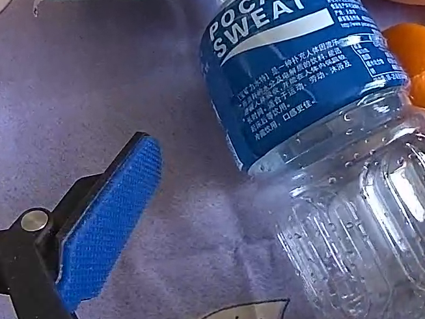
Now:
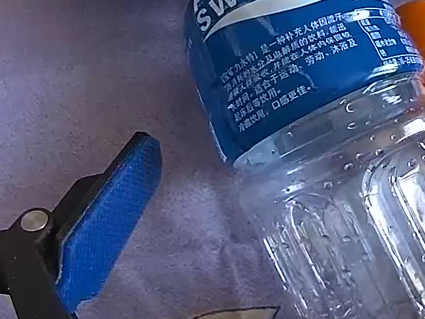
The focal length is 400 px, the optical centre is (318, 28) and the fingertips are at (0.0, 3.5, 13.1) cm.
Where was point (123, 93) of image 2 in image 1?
[142, 112]
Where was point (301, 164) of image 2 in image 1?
[305, 168]
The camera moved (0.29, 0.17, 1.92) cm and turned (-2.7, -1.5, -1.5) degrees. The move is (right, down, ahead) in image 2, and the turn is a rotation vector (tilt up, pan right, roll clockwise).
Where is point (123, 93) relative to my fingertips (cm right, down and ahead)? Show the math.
Same point in image 1: (142, 112)
Lens distortion: significant, but it mostly cancels in the depth
Corrected for the turn = (142, 112) rotated by (2.7, 1.5, 1.5) degrees = (154, 87)
Disparity in x = 154 − 123 = 31 px
Pixels from centre = 154 − 318 = -164 px
Depth = (focal length × move right − pixels from centre × move ahead) / disparity = (400 × 0.29 − (-164) × 1.92) / 31 = (116 − (-314.88)) / 31 = 430.88 / 31 = 13.9 cm
Right of the camera ≈ -7.5 cm
Down from the camera ≈ 2.5 cm
From the fingertips = (right, down, depth) − fingertips = (-7.5, 2.5, 13.9) − (0.0, 3.5, 13.1) = (-7.5, -1.0, 0.8) cm
Would closing now pinch that exact spot? no
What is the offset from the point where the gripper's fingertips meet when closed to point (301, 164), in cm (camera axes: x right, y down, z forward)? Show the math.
Same point in image 1: (305, 168)
Lens distortion: small
Corrected for the turn = (305, 168) rotated by (2.7, 1.5, 1.5) degrees = (312, 147)
Disparity in y = 147 − 164 = -17 px
Pixels from centre = 147 − 28 = 119 px
Depth = (focal length × move down − pixels from centre × move ahead) / disparity = (400 × 0.17 − 119 × 1.92) / (-17) = (68 − 228.48) / (-17) = -160.48 / (-17) = 9.4 cm
Right of the camera = (x − centre x) × depth / focal length = (301 − 318) × 9.4 / 400 = -0.4 cm
Down from the camera = (y − centre y) × depth / focal length = (164 − 28) × 9.4 / 400 = 3.2 cm
From the fingertips = (right, down, depth) − fingertips = (-0.4, 3.2, 9.4) − (0.0, 3.5, 13.1) = (-0.4, -0.3, -3.7) cm
Would closing now pinch that exact spot? maybe
